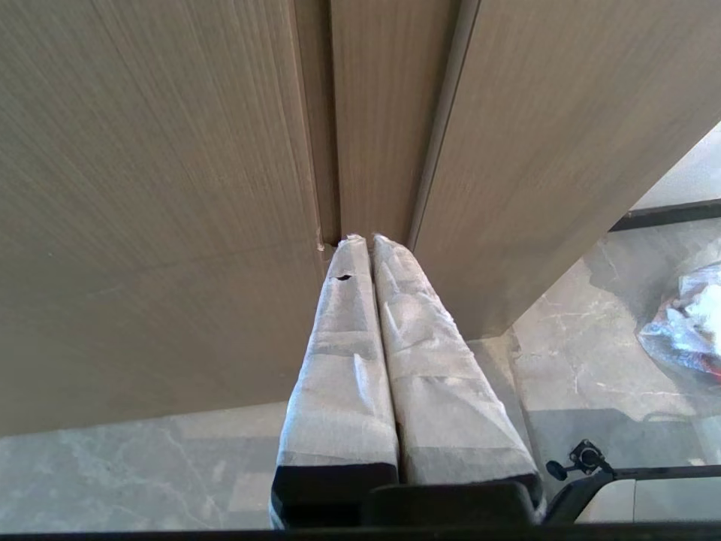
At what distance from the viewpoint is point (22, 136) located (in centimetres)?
17.0

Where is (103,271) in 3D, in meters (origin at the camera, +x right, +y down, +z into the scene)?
(-0.148, 0.001, 0.272)

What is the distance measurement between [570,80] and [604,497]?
0.363m

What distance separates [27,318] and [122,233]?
139mm

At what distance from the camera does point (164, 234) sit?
246 millimetres

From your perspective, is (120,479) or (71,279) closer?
(71,279)

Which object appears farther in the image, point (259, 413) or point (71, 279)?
point (259, 413)

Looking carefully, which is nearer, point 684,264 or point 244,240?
point 244,240

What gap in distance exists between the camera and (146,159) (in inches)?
7.63

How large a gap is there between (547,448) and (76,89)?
71.8 centimetres

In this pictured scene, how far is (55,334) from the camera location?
0.348 meters

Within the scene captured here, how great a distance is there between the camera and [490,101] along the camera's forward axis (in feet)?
0.886

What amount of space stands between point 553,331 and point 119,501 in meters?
0.671

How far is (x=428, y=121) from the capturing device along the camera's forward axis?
0.922ft

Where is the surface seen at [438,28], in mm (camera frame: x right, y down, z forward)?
(34, -109, 225)

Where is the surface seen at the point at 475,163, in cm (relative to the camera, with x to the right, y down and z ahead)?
(7.2, -6.8, 32.3)

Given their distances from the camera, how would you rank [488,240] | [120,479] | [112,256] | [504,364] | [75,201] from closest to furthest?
[75,201]
[112,256]
[488,240]
[120,479]
[504,364]

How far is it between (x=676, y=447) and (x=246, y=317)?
659 mm

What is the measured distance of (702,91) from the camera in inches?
11.58

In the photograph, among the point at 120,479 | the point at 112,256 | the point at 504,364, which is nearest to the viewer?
the point at 112,256

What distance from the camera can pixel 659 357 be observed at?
2.493ft

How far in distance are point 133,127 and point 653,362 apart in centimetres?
80.0

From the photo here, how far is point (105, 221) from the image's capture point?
0.228 meters
